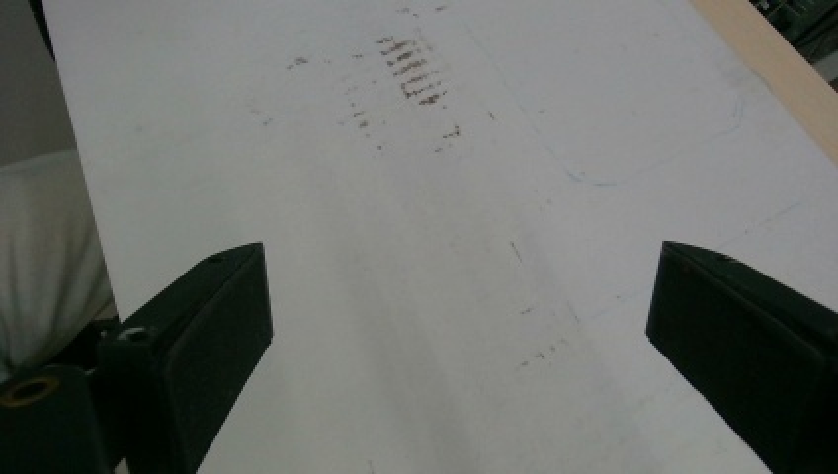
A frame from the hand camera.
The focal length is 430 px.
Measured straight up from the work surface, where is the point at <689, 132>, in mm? Roughly 0 millimeters.
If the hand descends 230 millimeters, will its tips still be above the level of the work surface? No.
